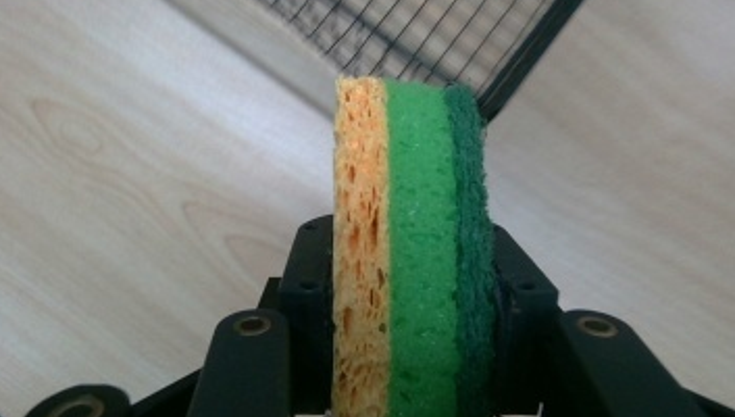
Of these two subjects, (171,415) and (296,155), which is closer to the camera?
(171,415)

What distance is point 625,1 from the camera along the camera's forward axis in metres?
0.266

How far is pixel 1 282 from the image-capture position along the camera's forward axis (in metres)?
0.229

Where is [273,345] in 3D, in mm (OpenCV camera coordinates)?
(-14, 20, 66)

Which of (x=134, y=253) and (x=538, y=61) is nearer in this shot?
(x=134, y=253)

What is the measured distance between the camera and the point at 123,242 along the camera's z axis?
234 mm

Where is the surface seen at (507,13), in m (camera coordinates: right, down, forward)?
(0.079, -0.111, 0.261)

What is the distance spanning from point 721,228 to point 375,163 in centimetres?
25.1

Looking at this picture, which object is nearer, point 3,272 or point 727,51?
point 3,272

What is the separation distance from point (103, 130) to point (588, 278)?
0.887 feet

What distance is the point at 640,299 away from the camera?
236 millimetres

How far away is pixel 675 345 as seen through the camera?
23.2cm

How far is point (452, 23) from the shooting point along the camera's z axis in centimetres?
25.9

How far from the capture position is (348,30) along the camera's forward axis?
0.257 meters

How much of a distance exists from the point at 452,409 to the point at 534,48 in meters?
0.236

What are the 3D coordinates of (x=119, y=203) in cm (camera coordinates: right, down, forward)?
(-13.2, -0.3, 23.7)

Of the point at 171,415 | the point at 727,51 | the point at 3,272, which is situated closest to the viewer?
the point at 171,415

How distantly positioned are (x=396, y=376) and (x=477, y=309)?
0.017m

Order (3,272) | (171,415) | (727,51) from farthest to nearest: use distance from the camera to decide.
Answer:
(727,51)
(3,272)
(171,415)

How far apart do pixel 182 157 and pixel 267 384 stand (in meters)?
0.209

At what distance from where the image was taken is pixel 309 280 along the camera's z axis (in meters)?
0.077

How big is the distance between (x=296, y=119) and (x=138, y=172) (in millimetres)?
89

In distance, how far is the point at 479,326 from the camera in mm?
73
